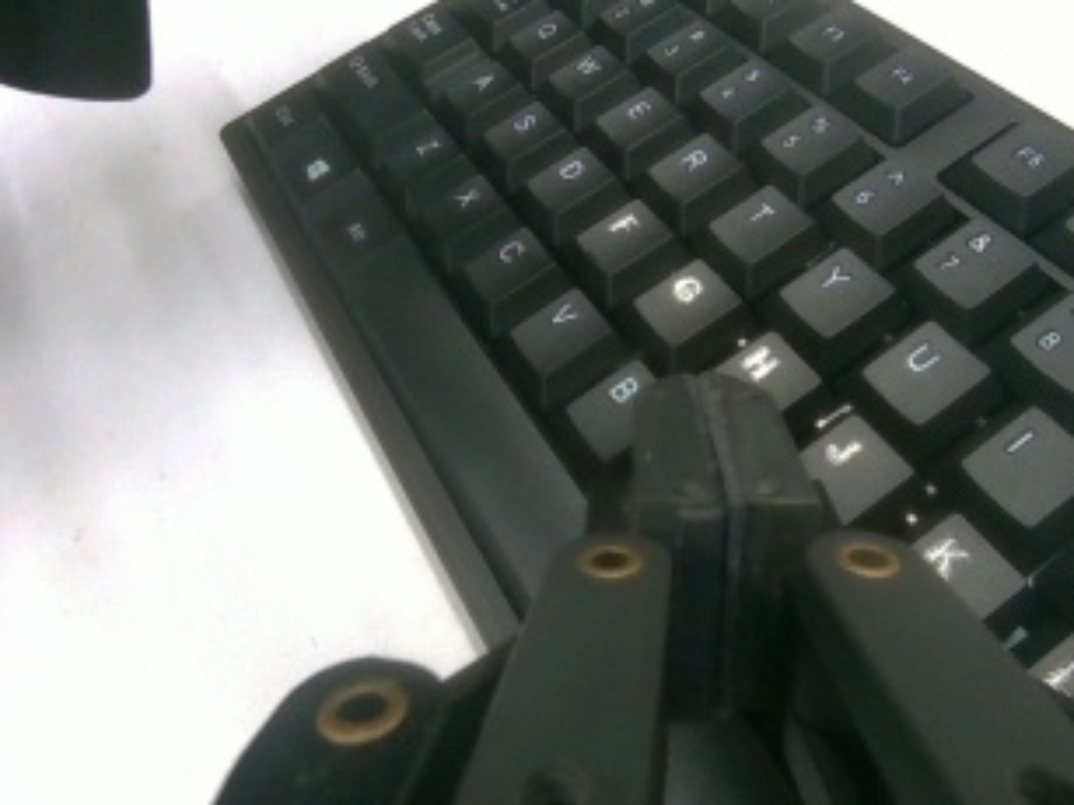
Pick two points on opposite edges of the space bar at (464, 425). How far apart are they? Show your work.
Actual size: about 1.6 cm
Endpoints: (424, 449), (511, 398)
Size in the image = sqrt((511 - 424)^2 + (449 - 398)^2) = 101 px
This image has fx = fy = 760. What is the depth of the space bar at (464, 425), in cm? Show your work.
Depth = focal length * actual size / size in the image = 760 * 1.6 / 101 = 12.0 cm
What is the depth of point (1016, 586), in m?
0.09
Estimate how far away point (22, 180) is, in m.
0.21
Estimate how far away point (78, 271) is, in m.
0.19
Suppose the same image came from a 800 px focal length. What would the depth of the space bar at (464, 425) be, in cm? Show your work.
Depth = focal length * actual size / size in the image = 800 * 1.6 / 101 = 12.7 cm
